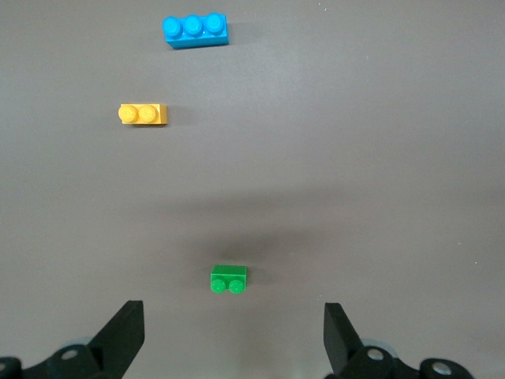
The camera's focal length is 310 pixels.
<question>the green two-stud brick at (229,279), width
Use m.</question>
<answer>0.046 meters</answer>
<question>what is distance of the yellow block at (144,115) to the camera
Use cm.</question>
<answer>47.4 centimeters</answer>
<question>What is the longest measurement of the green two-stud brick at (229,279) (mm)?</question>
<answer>64 millimeters</answer>
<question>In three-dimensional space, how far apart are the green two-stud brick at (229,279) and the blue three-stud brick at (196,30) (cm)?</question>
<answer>40.2 centimeters</answer>
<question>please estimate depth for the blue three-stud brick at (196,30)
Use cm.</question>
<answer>44.2 centimeters</answer>
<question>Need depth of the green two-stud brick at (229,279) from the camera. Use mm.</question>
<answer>539 millimeters</answer>
